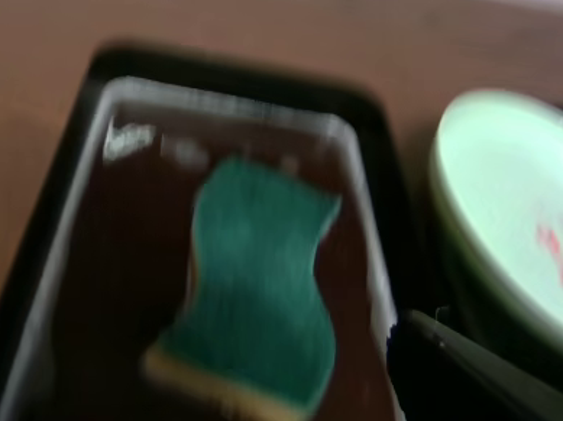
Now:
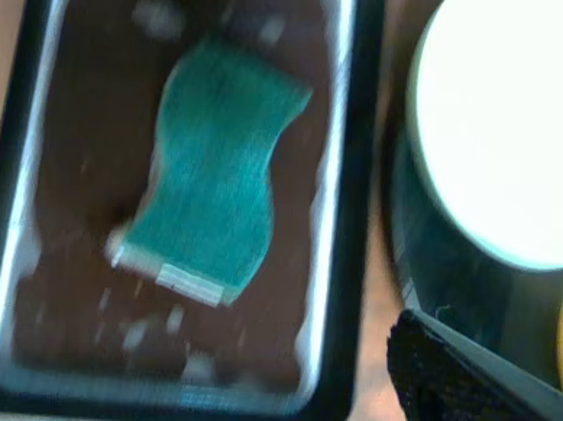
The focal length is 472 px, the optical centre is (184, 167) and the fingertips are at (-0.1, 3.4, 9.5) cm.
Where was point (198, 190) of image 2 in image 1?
[244, 288]
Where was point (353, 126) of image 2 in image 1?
[390, 239]
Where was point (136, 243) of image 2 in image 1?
[177, 352]
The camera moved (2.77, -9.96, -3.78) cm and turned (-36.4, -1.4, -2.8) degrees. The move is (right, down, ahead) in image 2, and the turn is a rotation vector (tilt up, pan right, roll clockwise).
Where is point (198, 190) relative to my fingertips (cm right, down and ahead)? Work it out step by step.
Match in image 1: (244, 288)
Lens distortion: small
Without the rotation = (244, 288) rotated by (36.4, 1.4, 2.8) degrees = (261, -21)
Parallax in y = -21 - 190 = -211 px
Pixels from centre = -21 - 167 = -188 px
Depth = (focal length * move down - pixels from centre * move ahead) / parallax = (472 * (-9.96) - (-188) * (-3.78)) / (-211) = (-4701.12 - 710.64) / (-211) = -5411.76 / (-211) = 25.6 cm
Right of the camera = (x - centre x) * depth / focal length = (198 - 184) * 25.6 / 472 = 0.8 cm
Down from the camera = (y - centre y) * depth / focal length = (190 - 167) * 25.6 / 472 = 1.2 cm
From the fingertips = (right, down, depth) - fingertips = (0.8, 1.2, 25.6) - (-0.1, 3.4, 9.5) = (0.9, -2.2, 16.1) cm
Between the fingers? no
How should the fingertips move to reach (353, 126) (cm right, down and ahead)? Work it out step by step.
Match in image 1: (390, 239)
Lens distortion: small
Without the rotation = (390, 239) rotated by (36.4, 1.4, 2.8) degrees = (432, -69)
Parallax in y = -69 - 126 = -195 px
Pixels from centre = -69 - 167 = -236 px
Depth = (focal length * move down - pixels from centre * move ahead) / parallax = (472 * (-9.96) - (-236) * (-3.78)) / (-195) = (-4701.12 - 892.08) / (-195) = -5593.2 / (-195) = 28.7 cm
Right of the camera = (x - centre x) * depth / focal length = (353 - 184) * 28.7 / 472 = 10.3 cm
Down from the camera = (y - centre y) * depth / focal length = (126 - 167) * 28.7 / 472 = -2.5 cm
From the fingertips = (right, down, depth) - fingertips = (10.3, -2.5, 28.7) - (-0.1, 3.4, 9.5) = (10.4, -5.9, 19.2) cm
Between the fingers? no
